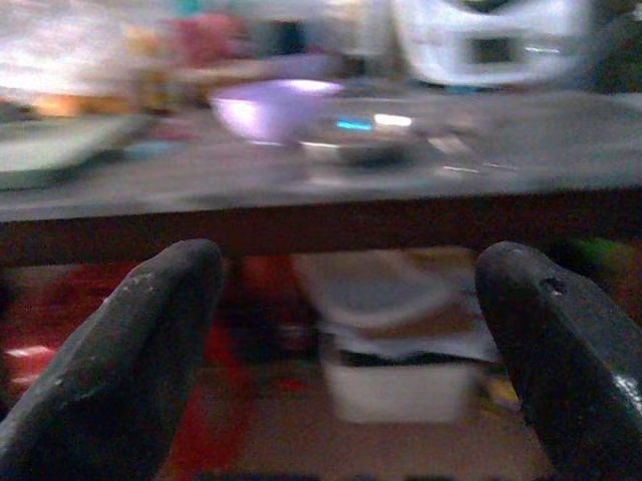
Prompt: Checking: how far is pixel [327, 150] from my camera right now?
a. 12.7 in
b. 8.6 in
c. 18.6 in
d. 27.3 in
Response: c

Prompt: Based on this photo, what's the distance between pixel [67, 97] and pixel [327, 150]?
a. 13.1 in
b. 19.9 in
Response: b

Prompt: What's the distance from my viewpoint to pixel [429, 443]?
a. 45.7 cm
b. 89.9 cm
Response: b

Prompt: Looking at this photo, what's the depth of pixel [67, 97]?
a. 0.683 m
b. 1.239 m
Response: a

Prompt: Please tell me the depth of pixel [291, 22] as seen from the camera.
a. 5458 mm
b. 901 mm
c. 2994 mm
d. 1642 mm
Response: b

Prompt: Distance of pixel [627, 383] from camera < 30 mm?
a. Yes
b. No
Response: b

